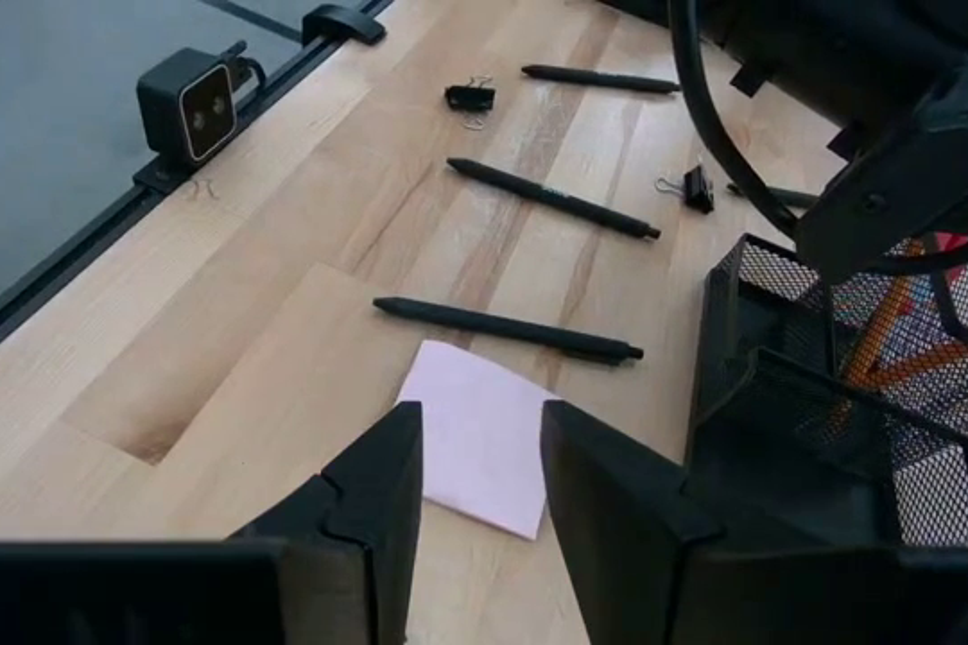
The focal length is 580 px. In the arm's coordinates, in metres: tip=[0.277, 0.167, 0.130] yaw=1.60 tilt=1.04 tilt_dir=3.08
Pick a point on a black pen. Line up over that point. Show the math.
Black pen: pixel (509, 330)
Going straight down, the gripper lands at: (393, 601)
Gap right in the picture ≈ 0.057 m
Gap up in the picture ≈ 0.132 m
Picture right, in the arm's axes = (cos(yaw), sin(yaw)) = (cos(1.60), sin(1.60)) = (-0.029, 1.000)
Picture up, in the arm's axes = (-sin(yaw), cos(yaw)) = (-1.000, -0.029)
Move = gap right × picture right + gap up × picture up = 0.057 × (-0.029, 1.000) + 0.132 × (-1.000, -0.029) = (-0.134, 0.053) m
Goal = tip + move = (0.277, 0.167) + (-0.134, 0.053) = (0.143, 0.220) m
Length of the move = √((-0.134)² + 0.053²) = 0.144 m
Already lined up (within 0.02 m)? 0.144 ≥ 0.02, so no
